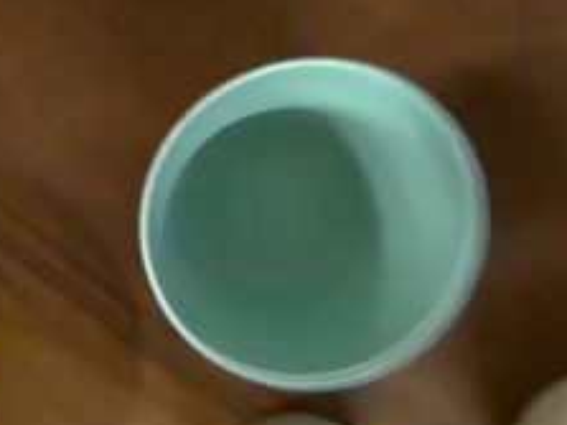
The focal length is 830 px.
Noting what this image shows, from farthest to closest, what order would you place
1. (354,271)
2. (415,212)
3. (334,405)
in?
(334,405), (354,271), (415,212)

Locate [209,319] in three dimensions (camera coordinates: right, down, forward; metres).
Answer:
(-0.020, 0.028, 0.215)

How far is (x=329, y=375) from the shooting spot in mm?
195

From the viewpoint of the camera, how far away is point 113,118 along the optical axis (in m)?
0.267

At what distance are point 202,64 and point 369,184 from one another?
67 mm

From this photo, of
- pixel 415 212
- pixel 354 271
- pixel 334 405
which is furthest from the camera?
pixel 334 405

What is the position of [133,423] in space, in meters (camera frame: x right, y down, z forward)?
(-0.050, 0.071, 0.272)

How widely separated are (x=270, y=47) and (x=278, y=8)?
0.040 ft

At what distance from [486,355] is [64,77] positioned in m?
0.164

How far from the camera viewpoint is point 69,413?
0.270 m

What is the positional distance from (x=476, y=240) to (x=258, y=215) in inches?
3.61

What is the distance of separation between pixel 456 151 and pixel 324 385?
6.0 centimetres

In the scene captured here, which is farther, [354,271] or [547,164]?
[547,164]

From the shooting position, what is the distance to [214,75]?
0.270m

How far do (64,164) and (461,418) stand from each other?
0.154m

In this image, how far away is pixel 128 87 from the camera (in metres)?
0.267

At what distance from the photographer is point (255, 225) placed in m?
0.270

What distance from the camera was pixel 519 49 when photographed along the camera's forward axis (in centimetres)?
27.9

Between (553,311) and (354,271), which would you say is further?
(553,311)

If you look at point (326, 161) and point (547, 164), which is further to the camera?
point (547, 164)

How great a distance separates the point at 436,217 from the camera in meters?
0.212

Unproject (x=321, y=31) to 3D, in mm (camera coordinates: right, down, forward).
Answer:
(11, -58, 272)

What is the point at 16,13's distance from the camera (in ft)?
0.860
